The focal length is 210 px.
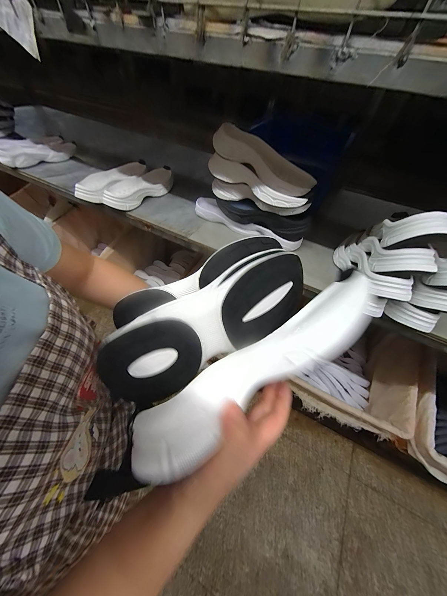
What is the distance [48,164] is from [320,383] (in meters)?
1.488

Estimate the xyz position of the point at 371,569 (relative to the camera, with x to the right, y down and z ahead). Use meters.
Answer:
(0.595, 1.090, 0.837)

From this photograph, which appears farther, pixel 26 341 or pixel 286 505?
pixel 286 505

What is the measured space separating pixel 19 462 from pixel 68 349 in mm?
88

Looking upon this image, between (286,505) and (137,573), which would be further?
(286,505)

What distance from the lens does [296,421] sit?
3.769 feet

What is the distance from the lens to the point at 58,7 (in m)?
0.366

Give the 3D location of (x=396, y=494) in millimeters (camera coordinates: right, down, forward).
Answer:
(805, 915, 974)

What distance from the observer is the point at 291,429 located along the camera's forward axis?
1.124m

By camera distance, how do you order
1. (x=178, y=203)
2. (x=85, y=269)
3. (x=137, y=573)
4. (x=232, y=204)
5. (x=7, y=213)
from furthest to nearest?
(x=178, y=203) → (x=232, y=204) → (x=85, y=269) → (x=7, y=213) → (x=137, y=573)

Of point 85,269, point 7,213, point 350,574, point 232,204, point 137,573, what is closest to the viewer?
point 137,573

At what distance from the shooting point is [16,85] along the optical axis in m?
1.516

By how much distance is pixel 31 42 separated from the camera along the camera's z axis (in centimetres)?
42.9

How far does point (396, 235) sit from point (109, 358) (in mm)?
492

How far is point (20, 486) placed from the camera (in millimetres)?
152

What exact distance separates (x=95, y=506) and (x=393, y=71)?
0.712 meters

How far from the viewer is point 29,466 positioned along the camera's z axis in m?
0.159

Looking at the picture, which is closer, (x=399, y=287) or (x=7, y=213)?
(x=7, y=213)

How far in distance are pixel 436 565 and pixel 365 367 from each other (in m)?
0.776

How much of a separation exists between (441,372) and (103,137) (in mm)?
2458

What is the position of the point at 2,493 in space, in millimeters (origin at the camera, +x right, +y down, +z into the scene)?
(-151, 133, 142)

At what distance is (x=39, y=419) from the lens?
6.91 inches

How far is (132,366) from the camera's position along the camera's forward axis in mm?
232
